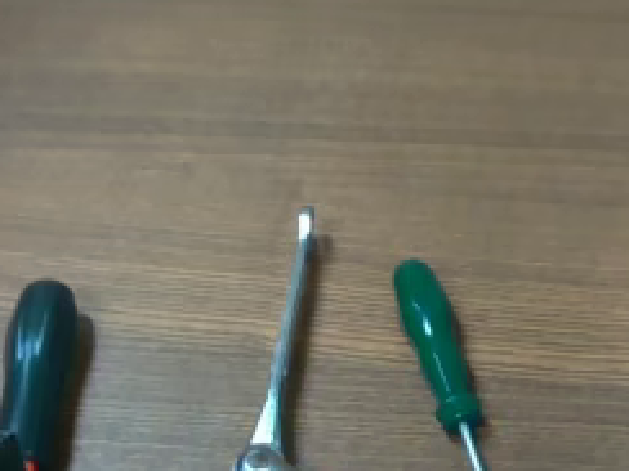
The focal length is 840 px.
how far apart the surface at (418,14) and the surface at (117,42)
In cm, please. Format: JSON
Answer: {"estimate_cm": 17.8}
Now find how far the surface at (132,45) is from the surface at (300,402). In cm, please. Format: JSON
Answer: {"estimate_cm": 27.0}
Say whether the surface at (418,14) is located less than 100 cm from the camera that shot this. Format: JSON
Answer: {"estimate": true}
Based on this photo, what's the distance between the surface at (150,464) and the surface at (560,3)? In cm, please. Format: JSON
Answer: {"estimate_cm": 38.2}
Depth check: is the surface at (117,42) in front of the surface at (150,464) from the camera's point of view? Format: JSON
Answer: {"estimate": false}
